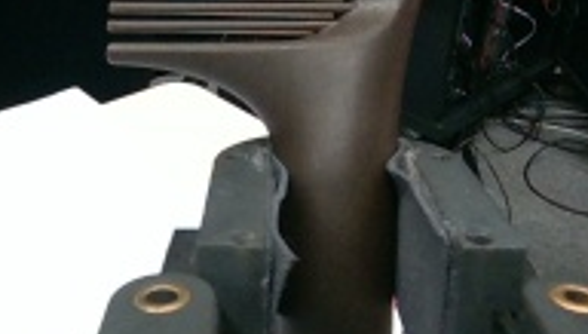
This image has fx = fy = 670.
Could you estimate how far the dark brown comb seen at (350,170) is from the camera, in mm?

approx. 85 millimeters

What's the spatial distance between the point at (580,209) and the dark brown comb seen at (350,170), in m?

approx. 1.525 meters

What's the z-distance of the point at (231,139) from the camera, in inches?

approx. 17.4 inches

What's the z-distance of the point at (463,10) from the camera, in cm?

approx. 155.2 centimeters

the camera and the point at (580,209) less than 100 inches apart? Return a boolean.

true

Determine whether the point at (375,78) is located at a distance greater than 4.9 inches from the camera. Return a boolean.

false

